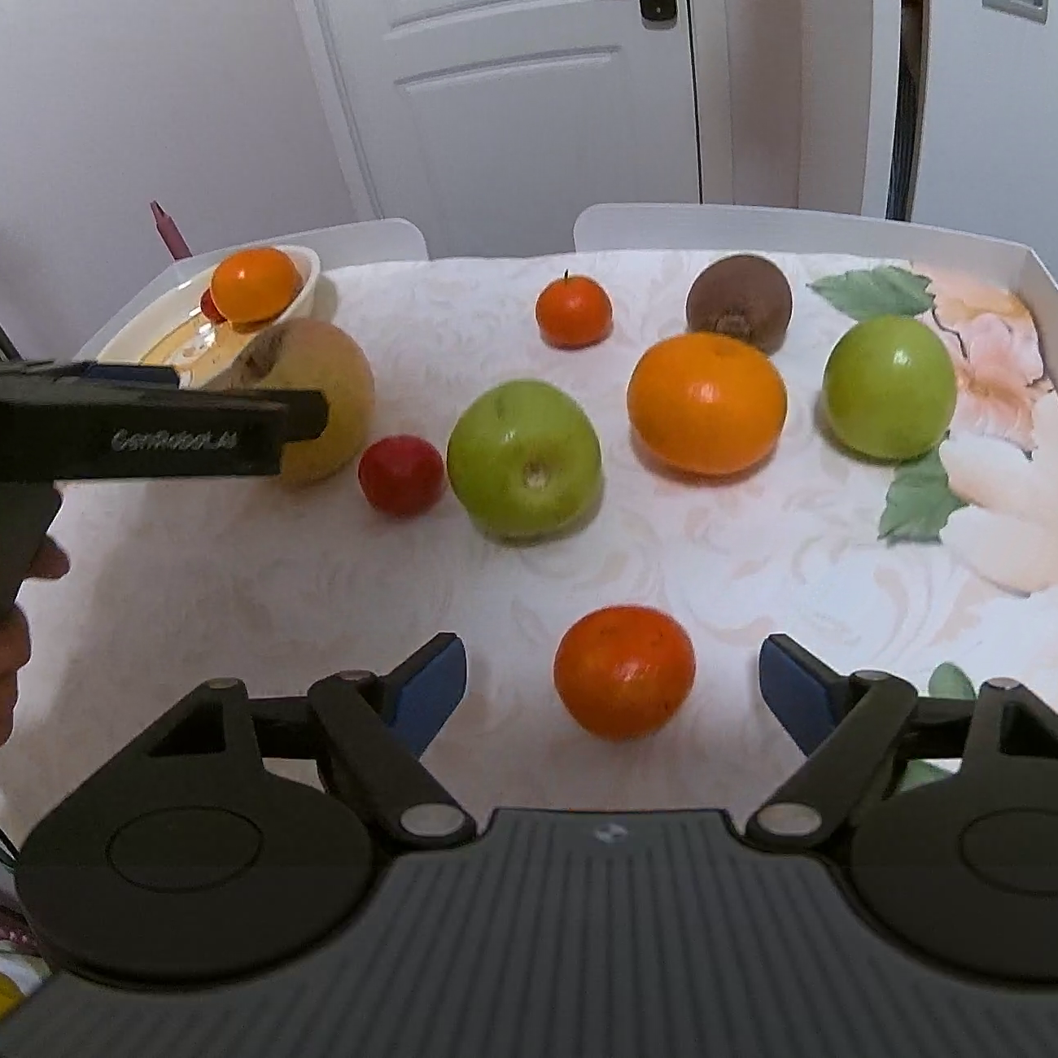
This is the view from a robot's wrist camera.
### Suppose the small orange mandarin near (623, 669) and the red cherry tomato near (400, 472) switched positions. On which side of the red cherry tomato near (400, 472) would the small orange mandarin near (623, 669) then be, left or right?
left

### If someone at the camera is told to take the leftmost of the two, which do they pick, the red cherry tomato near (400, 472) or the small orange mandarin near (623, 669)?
the red cherry tomato

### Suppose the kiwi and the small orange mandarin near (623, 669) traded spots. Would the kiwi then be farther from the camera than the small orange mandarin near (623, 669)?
no

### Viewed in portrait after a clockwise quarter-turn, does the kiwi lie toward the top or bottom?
bottom

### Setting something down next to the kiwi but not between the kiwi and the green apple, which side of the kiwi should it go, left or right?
right

